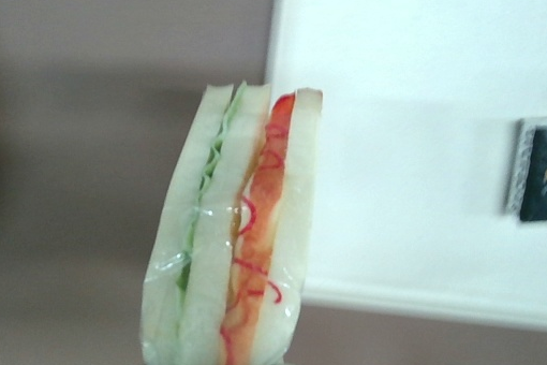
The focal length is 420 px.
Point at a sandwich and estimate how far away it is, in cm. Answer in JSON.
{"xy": [224, 277], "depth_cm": 11.9}
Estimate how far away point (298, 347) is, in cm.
37.7
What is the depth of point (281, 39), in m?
0.288
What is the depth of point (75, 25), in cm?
28.8
